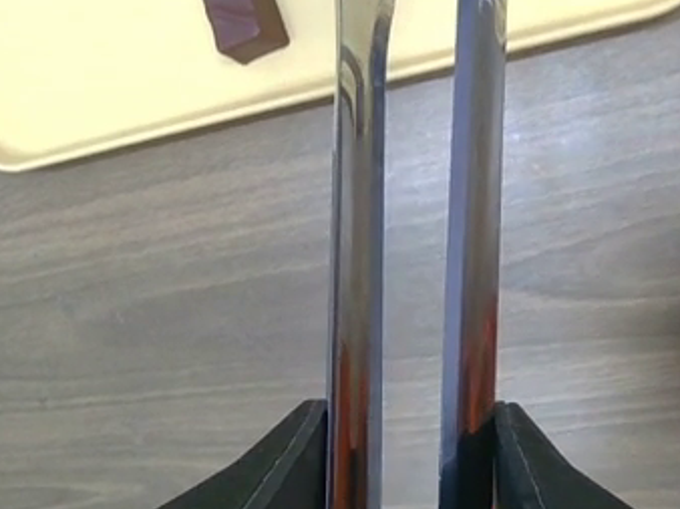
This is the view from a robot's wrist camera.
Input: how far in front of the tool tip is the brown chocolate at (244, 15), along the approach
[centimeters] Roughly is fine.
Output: Approximately 16 centimeters.
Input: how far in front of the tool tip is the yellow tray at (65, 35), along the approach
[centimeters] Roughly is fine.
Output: Approximately 20 centimeters.
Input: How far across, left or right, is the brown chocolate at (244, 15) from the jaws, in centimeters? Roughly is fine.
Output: I'd say 6 centimeters left.
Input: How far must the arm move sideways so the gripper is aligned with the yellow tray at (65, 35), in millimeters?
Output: Roughly 140 millimeters left.
